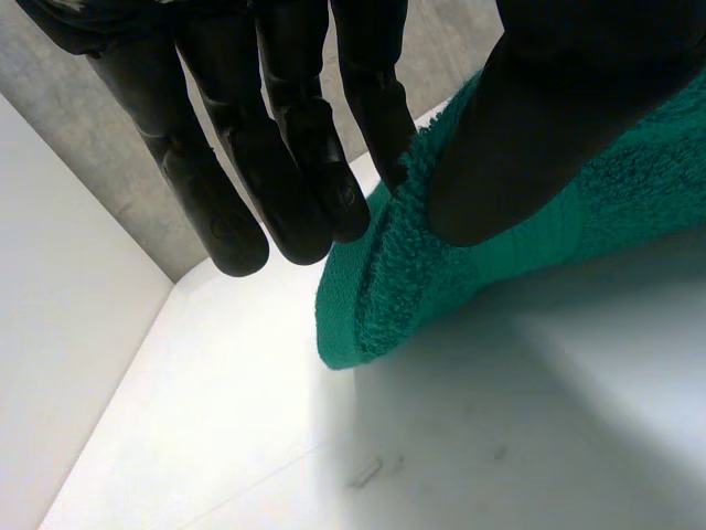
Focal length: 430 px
camera to the spot @ (66, 331) distance pls
I need it in inches. A rough figure will do.
~17 inches

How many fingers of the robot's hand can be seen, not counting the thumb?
There are four fingers besides the thumb.

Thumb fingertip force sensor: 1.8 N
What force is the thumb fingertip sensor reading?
The thumb fingertip sensor reads 1.8 N.

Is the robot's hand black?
Yes, the robot's hand is black.

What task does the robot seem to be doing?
Handling a towel

